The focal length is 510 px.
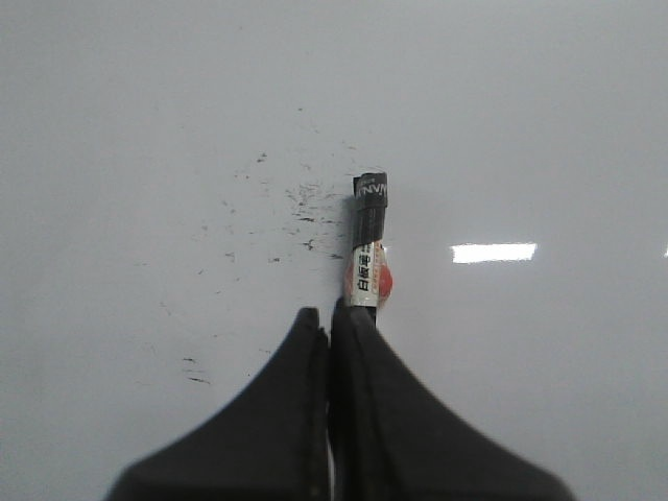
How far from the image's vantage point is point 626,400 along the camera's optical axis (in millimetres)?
316

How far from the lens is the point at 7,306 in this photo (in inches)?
12.87

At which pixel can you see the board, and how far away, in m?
(126, 125), 0.342 m

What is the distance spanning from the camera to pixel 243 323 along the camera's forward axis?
0.324 meters

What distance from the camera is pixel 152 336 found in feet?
1.062

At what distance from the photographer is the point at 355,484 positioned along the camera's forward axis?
7.3cm

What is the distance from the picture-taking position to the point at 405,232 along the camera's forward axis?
330 millimetres

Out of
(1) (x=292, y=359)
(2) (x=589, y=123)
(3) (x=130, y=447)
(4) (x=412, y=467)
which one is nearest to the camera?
(4) (x=412, y=467)

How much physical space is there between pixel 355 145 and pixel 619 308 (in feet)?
0.642

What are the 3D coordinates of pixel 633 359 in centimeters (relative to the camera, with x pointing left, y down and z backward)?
(-18.4, 8.2, -31.9)

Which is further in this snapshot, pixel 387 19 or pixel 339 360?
pixel 387 19

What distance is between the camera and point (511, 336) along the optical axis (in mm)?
322

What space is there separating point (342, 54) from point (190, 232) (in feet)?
0.512

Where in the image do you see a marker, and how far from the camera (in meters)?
(365, 245), 0.302 meters

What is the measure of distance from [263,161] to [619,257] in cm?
23.6

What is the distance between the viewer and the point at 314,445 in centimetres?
6.9

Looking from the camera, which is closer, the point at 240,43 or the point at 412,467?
the point at 412,467

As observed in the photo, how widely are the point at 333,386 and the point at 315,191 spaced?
22.7 cm

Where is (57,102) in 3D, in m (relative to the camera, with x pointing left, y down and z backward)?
(0.185, -0.083, -0.346)
